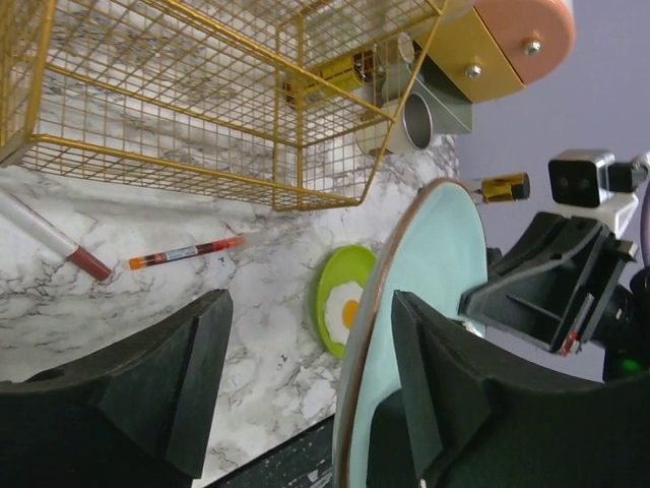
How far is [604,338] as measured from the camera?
32.5 centimetres

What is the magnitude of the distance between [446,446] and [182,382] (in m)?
0.064

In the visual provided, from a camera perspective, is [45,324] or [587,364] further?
[587,364]

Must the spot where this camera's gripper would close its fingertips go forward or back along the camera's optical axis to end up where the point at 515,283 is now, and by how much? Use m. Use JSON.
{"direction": "forward", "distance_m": 0.126}

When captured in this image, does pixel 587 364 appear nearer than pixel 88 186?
No

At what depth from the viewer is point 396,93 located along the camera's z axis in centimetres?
53.9

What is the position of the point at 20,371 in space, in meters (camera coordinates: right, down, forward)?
(-0.211, 0.084, 0.269)

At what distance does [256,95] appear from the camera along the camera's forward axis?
0.431m

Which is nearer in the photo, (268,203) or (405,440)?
(405,440)

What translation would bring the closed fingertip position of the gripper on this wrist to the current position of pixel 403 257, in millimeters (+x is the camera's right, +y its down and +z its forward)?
(41, -15, 34)

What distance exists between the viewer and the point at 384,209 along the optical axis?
61.5 centimetres

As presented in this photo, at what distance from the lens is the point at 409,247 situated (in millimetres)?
188

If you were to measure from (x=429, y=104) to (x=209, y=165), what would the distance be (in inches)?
13.20

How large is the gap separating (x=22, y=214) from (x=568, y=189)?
411 millimetres

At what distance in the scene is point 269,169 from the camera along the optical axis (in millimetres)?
444

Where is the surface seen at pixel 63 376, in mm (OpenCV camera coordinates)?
(-47, 23, 70)

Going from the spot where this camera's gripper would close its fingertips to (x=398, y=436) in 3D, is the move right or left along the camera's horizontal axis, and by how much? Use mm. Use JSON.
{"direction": "right", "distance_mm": 35}

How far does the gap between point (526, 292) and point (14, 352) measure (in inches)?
14.02

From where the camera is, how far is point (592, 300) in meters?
0.283

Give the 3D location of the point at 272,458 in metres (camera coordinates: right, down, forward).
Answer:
(-0.061, 0.229, 0.434)

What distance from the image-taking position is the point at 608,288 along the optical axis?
0.282 meters

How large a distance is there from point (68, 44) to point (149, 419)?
1.078 ft

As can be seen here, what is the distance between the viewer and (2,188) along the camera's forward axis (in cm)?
26.0

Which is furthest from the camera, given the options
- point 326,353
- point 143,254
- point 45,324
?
point 326,353

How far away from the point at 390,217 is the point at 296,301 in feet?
0.779

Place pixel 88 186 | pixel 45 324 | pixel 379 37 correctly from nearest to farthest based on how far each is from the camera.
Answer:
pixel 45 324 → pixel 88 186 → pixel 379 37

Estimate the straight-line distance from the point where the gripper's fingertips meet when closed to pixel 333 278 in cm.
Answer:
36.1
